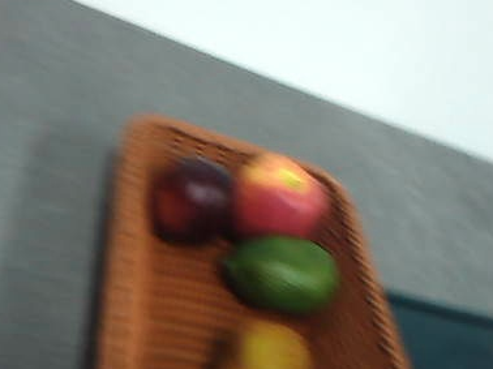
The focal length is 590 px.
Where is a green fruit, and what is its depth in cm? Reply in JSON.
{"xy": [287, 274], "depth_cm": 39.8}
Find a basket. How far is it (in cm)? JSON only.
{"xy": [168, 307], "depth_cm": 39.3}
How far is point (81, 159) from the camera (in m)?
0.478
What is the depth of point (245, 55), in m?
0.733
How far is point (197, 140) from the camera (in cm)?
46.0
